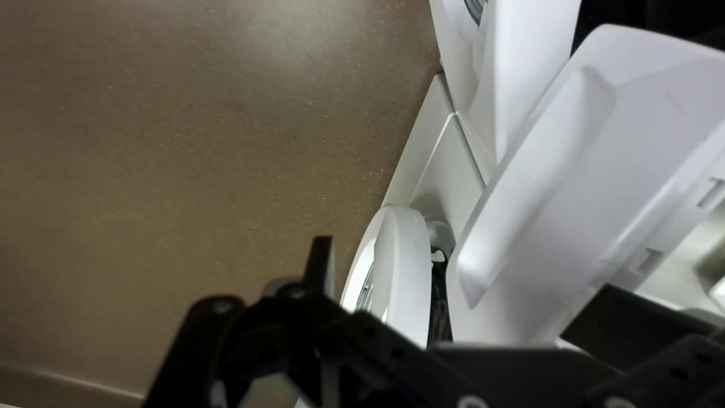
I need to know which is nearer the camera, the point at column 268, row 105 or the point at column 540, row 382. The point at column 540, row 382
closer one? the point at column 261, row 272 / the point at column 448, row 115 The point at column 448, row 115
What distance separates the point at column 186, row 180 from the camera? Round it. Approx. 43 in
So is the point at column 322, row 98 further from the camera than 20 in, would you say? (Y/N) Y
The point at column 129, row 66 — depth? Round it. Approx. 37 in
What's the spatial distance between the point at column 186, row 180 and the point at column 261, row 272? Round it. Approx. 13 in
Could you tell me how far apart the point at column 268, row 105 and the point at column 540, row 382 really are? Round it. Approx. 38 in
